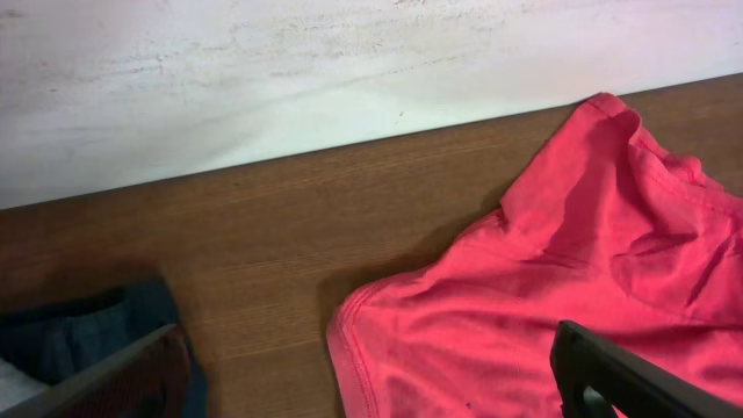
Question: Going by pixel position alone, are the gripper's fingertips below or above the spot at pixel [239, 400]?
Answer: above

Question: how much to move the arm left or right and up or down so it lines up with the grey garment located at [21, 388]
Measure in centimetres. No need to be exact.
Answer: left 19 centimeters, then down 11 centimeters

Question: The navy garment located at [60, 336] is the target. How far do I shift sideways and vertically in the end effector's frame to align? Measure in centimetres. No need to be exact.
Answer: left 19 centimeters, then down 9 centimeters

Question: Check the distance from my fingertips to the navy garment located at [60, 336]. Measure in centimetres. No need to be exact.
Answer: around 23 centimeters

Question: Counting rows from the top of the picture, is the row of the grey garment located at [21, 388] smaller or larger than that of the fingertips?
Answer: larger

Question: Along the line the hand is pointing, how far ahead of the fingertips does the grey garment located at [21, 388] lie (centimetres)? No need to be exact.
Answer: around 7 centimeters

